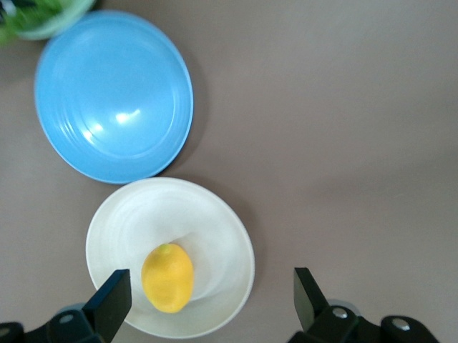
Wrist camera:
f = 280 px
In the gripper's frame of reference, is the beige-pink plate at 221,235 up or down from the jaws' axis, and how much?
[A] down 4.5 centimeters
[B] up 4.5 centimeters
A
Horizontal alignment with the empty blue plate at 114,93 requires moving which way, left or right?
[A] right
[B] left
B
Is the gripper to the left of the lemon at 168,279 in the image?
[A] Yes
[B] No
B
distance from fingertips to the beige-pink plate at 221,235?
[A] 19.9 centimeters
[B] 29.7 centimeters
A
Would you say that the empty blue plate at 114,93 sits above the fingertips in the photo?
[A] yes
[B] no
A
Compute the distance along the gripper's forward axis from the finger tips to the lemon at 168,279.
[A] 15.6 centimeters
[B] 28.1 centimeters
A
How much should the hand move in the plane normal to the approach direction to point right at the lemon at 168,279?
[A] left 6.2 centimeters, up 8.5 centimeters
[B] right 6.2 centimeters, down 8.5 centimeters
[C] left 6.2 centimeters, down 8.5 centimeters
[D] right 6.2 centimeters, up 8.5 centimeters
C
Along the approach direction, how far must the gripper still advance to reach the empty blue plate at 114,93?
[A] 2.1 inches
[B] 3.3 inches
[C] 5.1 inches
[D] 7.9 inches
D
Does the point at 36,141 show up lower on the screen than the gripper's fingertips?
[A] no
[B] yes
A
